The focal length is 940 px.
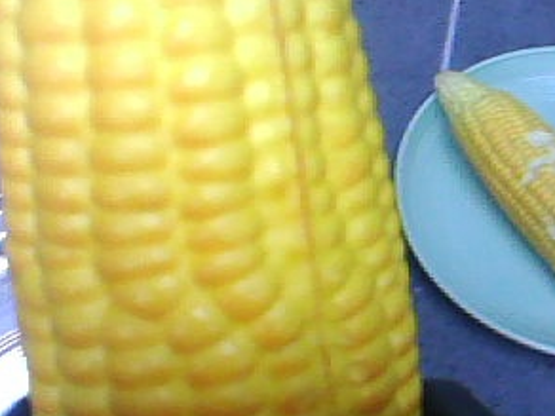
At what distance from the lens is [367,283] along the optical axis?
10.0 cm

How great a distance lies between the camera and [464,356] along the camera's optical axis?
46.1 centimetres

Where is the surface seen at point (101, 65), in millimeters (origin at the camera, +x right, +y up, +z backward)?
(-17, 14, -88)

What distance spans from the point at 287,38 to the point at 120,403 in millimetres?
40

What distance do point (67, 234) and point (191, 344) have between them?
0.65 inches

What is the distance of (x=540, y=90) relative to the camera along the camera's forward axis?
0.533 m

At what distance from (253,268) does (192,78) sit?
0.063 ft

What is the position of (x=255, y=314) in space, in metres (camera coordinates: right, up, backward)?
(-0.002, -0.010, -0.091)

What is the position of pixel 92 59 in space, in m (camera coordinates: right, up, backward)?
(-0.018, 0.014, -0.088)

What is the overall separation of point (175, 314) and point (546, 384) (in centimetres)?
39.4

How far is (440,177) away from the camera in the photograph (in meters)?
0.500

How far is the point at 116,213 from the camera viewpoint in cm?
9.1

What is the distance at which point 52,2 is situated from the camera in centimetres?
8.9

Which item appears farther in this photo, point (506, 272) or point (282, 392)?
point (506, 272)

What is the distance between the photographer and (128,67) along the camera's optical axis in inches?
3.47

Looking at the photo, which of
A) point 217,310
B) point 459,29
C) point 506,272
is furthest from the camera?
point 459,29

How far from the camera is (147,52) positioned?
3.46 inches

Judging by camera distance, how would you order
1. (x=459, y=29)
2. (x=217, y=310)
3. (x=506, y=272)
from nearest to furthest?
(x=217, y=310)
(x=506, y=272)
(x=459, y=29)

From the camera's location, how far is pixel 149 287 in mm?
91

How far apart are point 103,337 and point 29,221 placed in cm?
1.5

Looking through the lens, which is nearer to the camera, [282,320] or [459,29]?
[282,320]

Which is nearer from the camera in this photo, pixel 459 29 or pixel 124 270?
pixel 124 270
